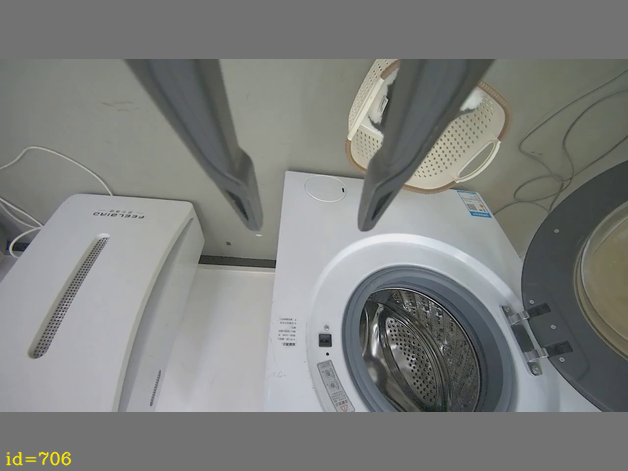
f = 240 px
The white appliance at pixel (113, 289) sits 54.5 cm from the camera.
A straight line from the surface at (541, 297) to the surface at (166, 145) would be 93.3 cm long.
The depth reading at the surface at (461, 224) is 64.0 cm.
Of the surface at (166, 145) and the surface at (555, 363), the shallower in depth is the surface at (555, 363).
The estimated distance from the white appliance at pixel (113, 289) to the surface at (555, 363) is 91.6 cm.
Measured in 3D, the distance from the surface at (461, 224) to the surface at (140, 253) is 85.0 cm.
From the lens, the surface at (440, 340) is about 74.3 cm away.
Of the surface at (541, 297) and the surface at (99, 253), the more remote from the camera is the surface at (99, 253).
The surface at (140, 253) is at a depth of 61.8 cm.
